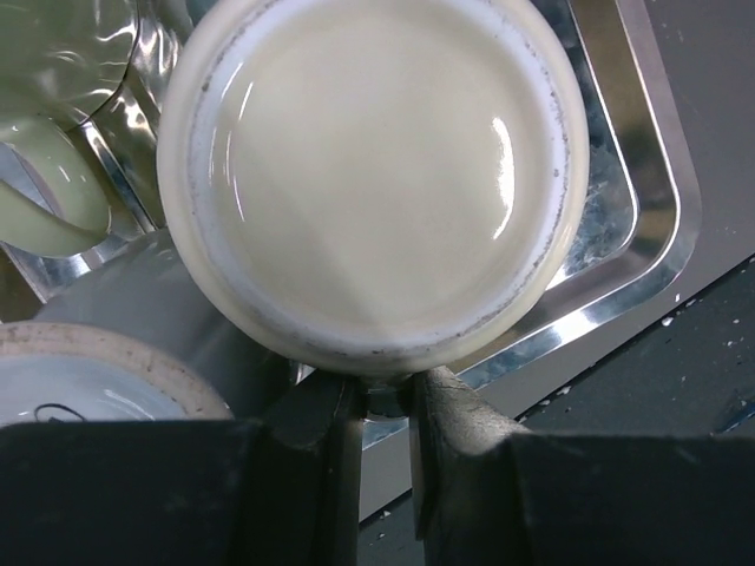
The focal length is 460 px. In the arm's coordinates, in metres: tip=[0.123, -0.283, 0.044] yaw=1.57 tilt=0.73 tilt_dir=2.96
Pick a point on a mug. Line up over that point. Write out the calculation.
Mug: pixel (64, 50)
Where the gripper would land: (386, 343)
Gap right in the picture ≈ -0.085 m
Gap up in the picture ≈ 0.085 m
Picture right, in the arm's axes = (cos(yaw), sin(yaw)) = (cos(1.57), sin(1.57)) = (0.001, 1.000)
Picture up, in the arm's axes = (-sin(yaw), cos(yaw)) = (-1.000, 0.001)
Move = gap right × picture right + gap up × picture up = -0.085 × (0.001, 1.000) + 0.085 × (-1.000, 0.001) = (-0.085, -0.085) m
Target = tip + move = (0.123, -0.283) + (-0.085, -0.085) = (0.038, -0.368) m
Distance to move = √((-0.085)² + (-0.085)²) = 0.120 m
Already lined up (within 0.02 m)? 0.120 ≥ 0.02, so no
